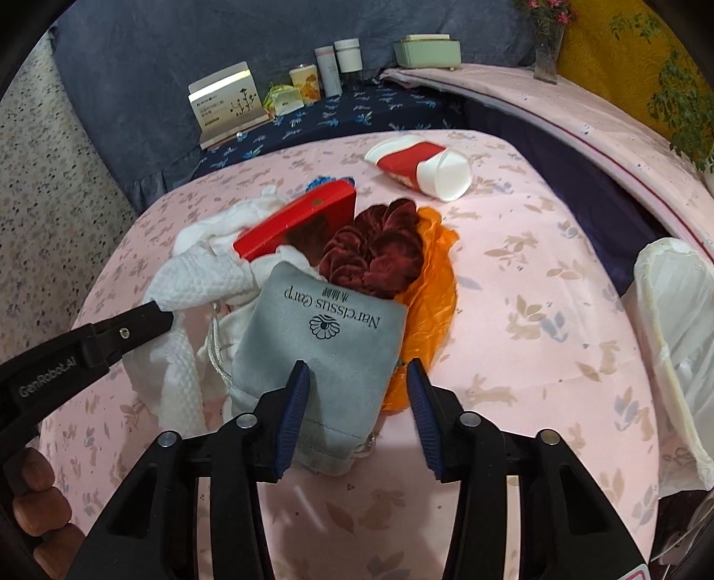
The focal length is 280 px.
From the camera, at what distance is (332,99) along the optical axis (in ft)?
2.289

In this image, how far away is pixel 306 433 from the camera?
112 millimetres

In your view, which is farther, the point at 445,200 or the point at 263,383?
the point at 445,200

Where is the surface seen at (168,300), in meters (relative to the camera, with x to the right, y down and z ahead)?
(-0.095, 0.000, 0.116)

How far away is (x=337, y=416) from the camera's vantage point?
0.374ft

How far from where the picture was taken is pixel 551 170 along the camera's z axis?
471mm

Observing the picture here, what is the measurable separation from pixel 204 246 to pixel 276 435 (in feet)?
0.388

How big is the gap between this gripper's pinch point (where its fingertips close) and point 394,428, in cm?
3.6

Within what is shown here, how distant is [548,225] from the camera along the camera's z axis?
19.5 centimetres

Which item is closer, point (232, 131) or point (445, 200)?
point (445, 200)

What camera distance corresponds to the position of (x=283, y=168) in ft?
1.098

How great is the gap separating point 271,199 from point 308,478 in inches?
7.99

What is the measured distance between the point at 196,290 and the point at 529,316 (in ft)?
0.640

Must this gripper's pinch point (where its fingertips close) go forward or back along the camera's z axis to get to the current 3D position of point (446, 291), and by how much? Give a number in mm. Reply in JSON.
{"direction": "forward", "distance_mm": 27}

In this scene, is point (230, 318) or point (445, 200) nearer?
point (230, 318)

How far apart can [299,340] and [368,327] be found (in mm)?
32

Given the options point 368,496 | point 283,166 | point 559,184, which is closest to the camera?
point 368,496

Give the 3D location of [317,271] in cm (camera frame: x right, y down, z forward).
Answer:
(-2.5, -1.8, 17.0)

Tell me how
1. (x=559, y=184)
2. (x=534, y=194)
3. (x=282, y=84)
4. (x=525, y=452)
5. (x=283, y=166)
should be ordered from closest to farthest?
(x=525, y=452) < (x=534, y=194) < (x=283, y=166) < (x=559, y=184) < (x=282, y=84)

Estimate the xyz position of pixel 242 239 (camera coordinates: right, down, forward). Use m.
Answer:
(-0.075, -0.039, 0.165)

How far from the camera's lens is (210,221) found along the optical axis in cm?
20.2

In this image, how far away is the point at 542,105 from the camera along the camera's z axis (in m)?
0.313

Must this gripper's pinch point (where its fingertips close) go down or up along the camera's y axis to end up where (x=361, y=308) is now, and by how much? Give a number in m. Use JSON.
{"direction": "up", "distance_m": 0.032}

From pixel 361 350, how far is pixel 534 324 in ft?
0.377

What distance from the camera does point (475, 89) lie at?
42.3 cm

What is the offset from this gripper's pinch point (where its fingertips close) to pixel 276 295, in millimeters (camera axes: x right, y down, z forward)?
(-42, -39, 2)

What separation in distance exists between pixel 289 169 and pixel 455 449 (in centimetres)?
35.9
